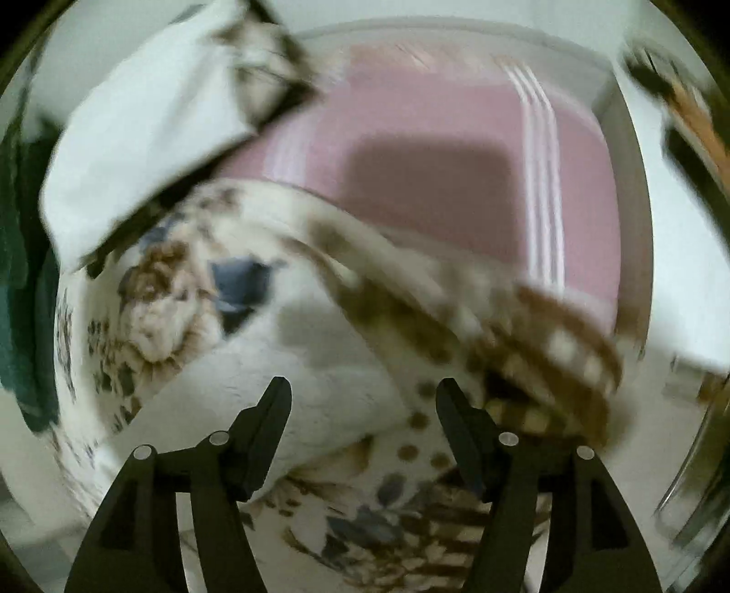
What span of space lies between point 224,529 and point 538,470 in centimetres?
7.1

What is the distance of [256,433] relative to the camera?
0.07 metres

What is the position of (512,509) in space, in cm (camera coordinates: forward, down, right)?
(4.0, 4.1, 3.0)

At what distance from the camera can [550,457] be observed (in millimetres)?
54

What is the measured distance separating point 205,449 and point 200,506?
0.065 ft

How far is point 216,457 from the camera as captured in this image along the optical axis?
5.5 centimetres

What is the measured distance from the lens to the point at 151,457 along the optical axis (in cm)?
5.0

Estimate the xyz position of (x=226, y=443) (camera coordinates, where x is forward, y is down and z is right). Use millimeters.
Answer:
(61, 35, -36)

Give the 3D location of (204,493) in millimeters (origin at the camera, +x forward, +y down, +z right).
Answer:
(44, 40, -34)

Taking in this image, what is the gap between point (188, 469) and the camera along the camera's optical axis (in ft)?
0.17

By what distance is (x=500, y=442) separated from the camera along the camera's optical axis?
6.0cm

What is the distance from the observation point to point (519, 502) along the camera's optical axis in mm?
41

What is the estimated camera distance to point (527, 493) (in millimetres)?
43

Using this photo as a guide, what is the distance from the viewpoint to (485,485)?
5.3cm
